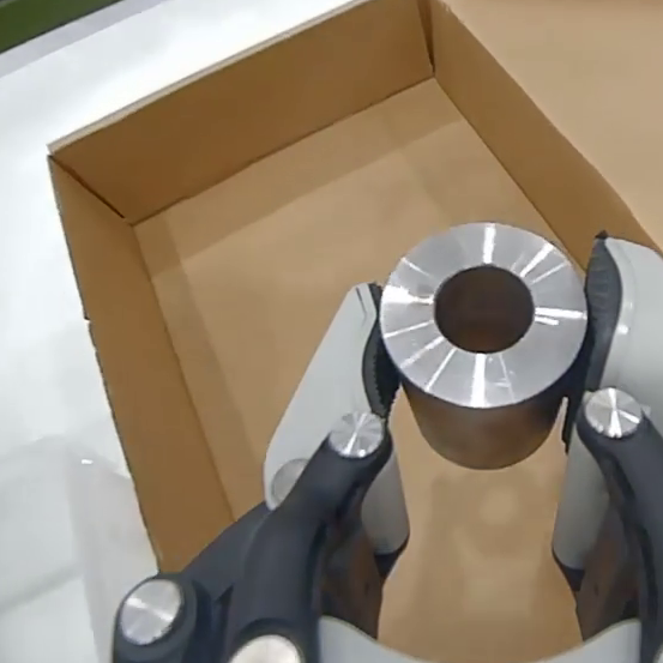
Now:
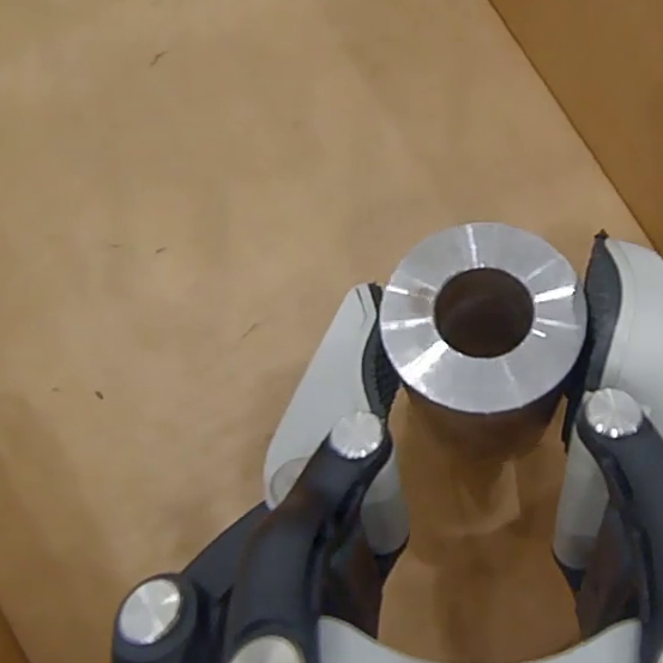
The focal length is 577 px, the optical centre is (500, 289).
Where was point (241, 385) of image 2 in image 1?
[412, 456]
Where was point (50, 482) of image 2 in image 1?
hidden
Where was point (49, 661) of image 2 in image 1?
hidden
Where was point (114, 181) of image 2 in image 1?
hidden
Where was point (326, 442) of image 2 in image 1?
on the gripper
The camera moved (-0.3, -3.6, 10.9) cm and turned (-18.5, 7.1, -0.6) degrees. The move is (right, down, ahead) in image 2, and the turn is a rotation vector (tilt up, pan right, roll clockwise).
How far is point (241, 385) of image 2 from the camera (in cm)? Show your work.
In image 1: (412, 456)
Lens distortion: small
With the camera's turn undone = (412, 456) rotated by (18.5, -7.1, 0.6) degrees = (341, 266)
Shift in y = 266 − 385 = -119 px
Pixels from centre = 266 − 289 = -23 px
Depth = (focal length × move down − pixels from centre × move ahead) ÷ shift = (577 × (-3.6) − (-23) × 10.9) ÷ (-119) = (-2077.2 − (-250.7)) ÷ (-119) = -1826.5 ÷ (-119) = 15.3 cm
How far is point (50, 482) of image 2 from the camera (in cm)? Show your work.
In image 1: hidden, so can't triangulate
Depth ≈ 15.0 cm
